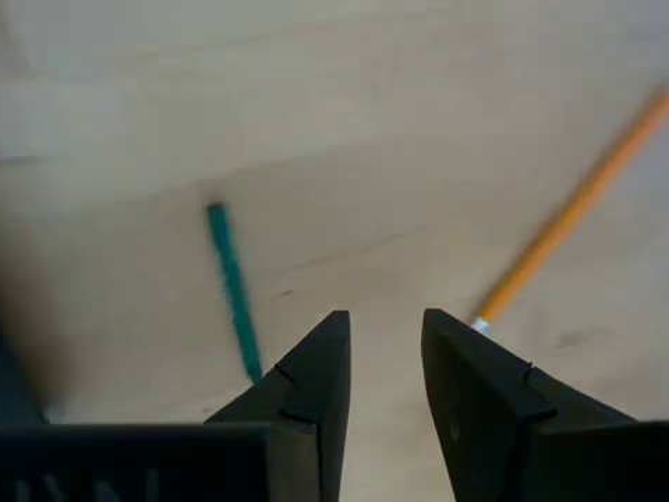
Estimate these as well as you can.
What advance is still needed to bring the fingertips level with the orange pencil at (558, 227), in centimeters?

13.8

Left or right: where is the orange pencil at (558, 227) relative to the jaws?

right

